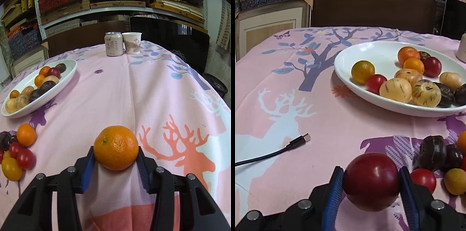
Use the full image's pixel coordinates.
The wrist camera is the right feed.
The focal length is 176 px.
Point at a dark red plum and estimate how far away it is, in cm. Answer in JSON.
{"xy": [371, 182], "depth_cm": 10.1}
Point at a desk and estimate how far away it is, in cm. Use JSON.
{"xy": [259, 77], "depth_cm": 27.3}
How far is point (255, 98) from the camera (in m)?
0.231
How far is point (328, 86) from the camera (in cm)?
27.4
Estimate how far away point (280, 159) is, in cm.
17.2
